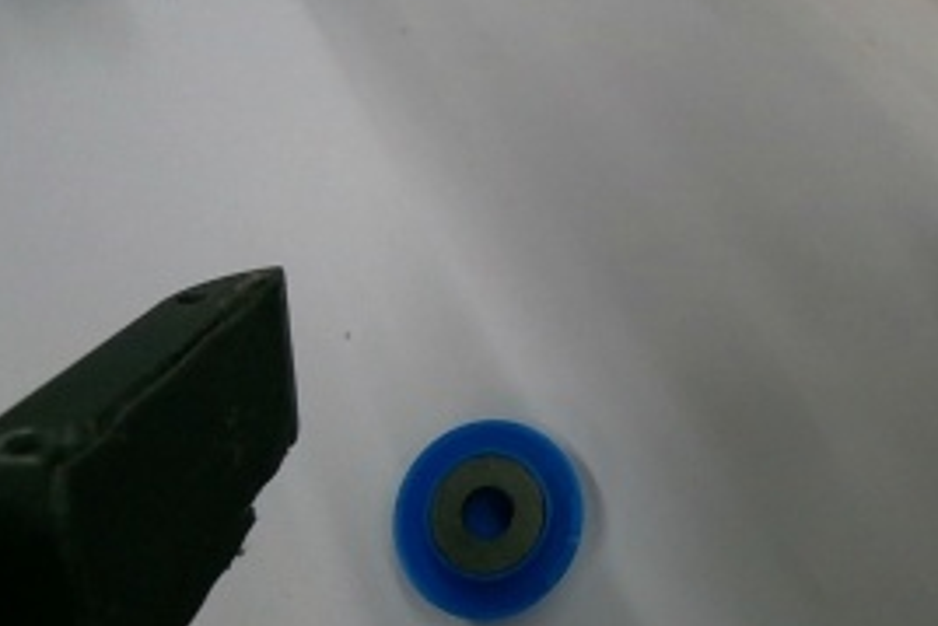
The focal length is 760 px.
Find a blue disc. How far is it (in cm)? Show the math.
Pixel: (488, 519)
Endpoints: (418, 589), (559, 448)
Size in the image = √((559 − 418)² + (589 − 448)²) = 199 px
True size ≈ 2.9 cm
Depth = focal length × true size / size in the image = 760 × 2.9 / 199 = 11.1 cm
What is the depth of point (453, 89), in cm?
16.4
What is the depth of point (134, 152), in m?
0.160
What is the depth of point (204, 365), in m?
0.071
